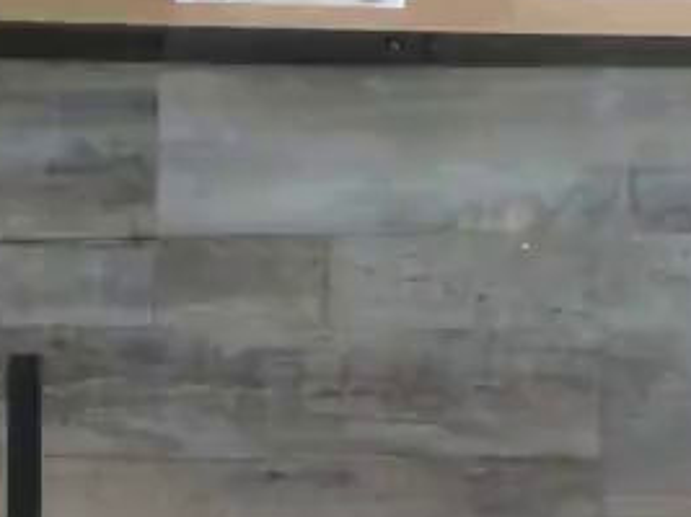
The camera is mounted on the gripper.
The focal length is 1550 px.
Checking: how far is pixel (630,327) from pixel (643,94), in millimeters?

Around 131mm.

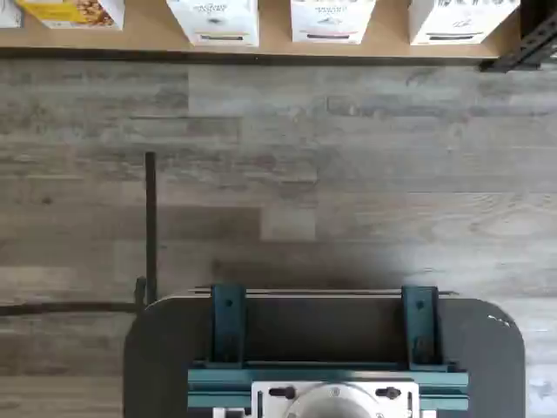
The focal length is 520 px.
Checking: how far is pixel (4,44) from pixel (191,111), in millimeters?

Around 341mm.

